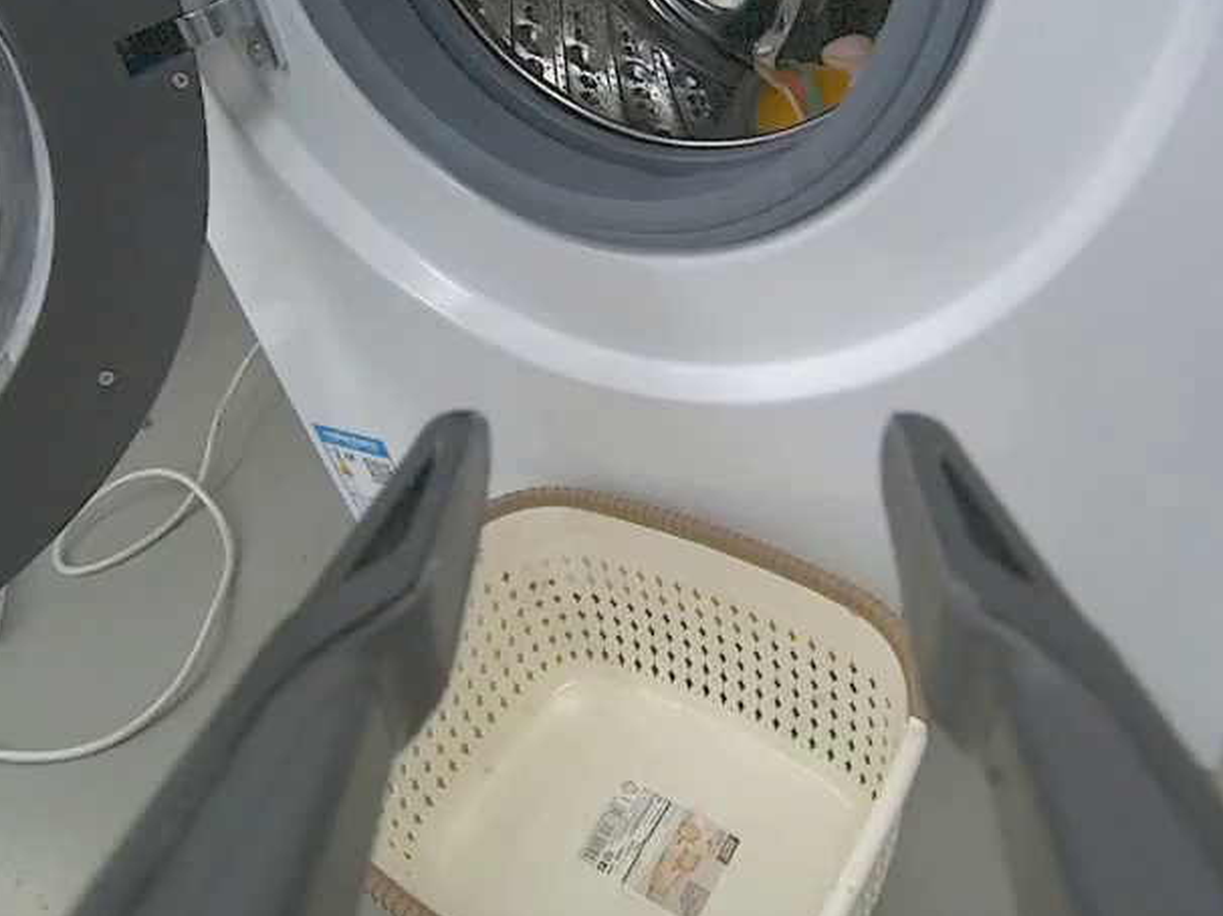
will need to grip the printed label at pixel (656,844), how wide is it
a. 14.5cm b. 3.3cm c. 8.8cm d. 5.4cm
d.
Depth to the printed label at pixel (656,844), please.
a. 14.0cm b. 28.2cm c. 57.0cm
c.
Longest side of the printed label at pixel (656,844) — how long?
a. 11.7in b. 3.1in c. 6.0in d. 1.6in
b.
